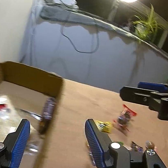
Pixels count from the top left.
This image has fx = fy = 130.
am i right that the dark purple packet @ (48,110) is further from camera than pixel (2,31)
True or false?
false
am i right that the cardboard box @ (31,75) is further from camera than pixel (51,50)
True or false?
false
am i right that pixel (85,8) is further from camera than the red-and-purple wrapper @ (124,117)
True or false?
true
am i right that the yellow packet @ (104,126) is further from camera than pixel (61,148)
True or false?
true
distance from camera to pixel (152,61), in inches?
33.2 inches, roughly.
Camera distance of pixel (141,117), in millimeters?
383 millimeters.
